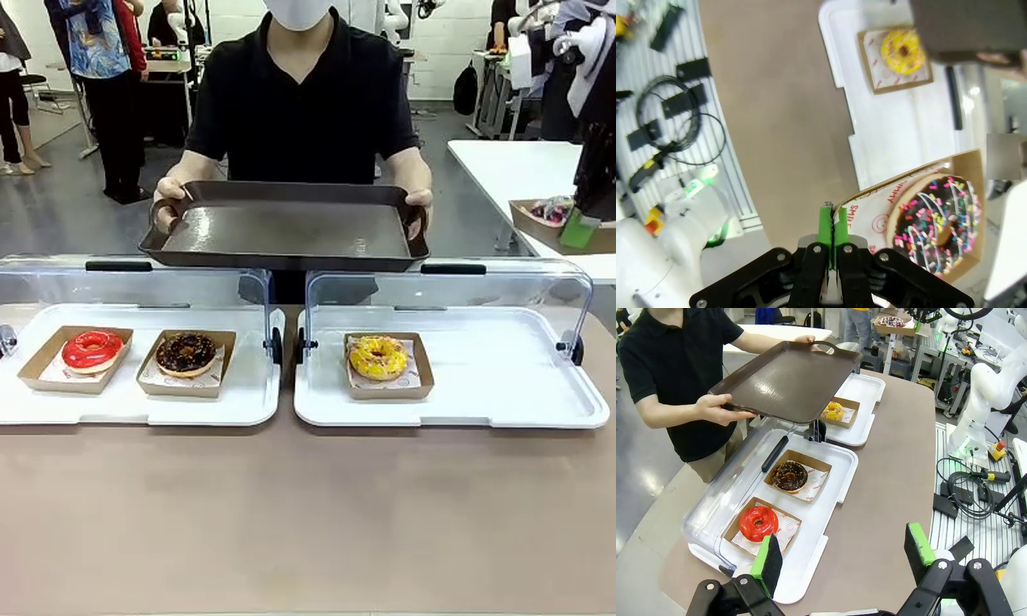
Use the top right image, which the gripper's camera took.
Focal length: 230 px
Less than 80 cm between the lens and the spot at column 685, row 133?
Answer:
yes
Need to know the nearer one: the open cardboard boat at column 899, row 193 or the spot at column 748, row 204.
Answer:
The open cardboard boat at column 899, row 193 is in front.
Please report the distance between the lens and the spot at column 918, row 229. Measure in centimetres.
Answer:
Close to 16.4 cm.
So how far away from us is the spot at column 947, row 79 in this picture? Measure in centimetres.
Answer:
About 27.8 cm.
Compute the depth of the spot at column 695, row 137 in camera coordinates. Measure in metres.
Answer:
That's 0.599 m.
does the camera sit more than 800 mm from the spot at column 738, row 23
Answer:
no
